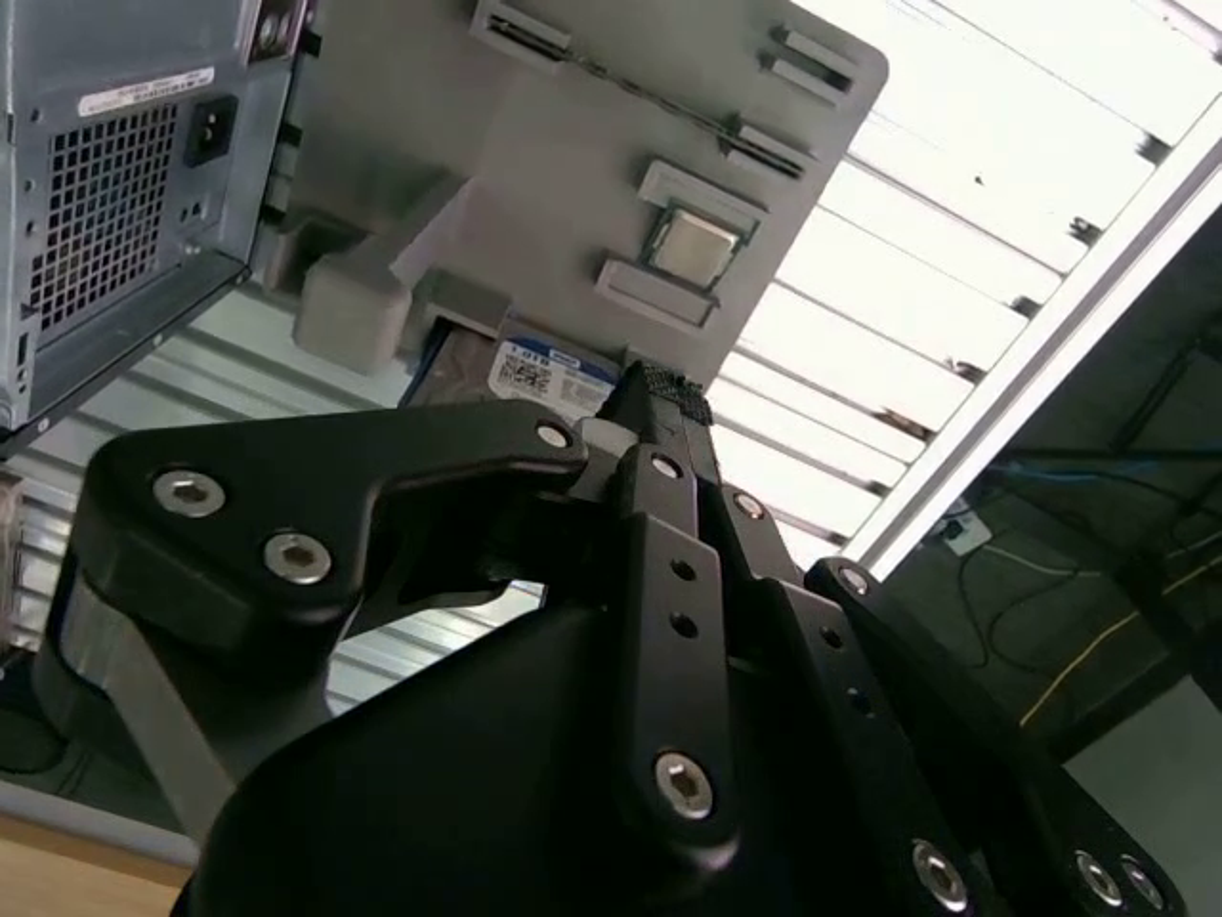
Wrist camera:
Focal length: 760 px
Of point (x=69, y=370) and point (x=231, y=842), point (x=69, y=370) is lower.
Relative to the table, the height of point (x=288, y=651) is 0.300 m.
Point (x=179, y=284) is 0.045 m above the table.
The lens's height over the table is 0.348 m.
